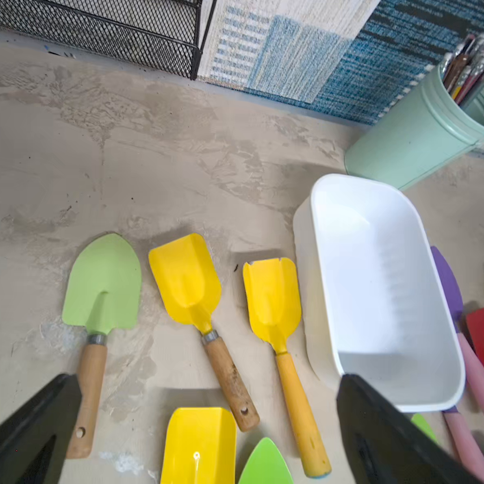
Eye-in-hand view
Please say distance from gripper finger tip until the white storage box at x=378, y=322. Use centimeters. Approximately 35.3 cm
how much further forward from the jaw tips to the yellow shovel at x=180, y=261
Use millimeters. Approximately 188 mm
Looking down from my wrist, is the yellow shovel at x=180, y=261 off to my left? Yes
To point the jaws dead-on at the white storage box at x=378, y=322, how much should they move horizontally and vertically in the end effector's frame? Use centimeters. Right: 22.4 cm, down: 17.4 cm
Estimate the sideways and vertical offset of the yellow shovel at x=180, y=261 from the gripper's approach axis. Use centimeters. Left: 3.1 cm, down: 7.1 cm
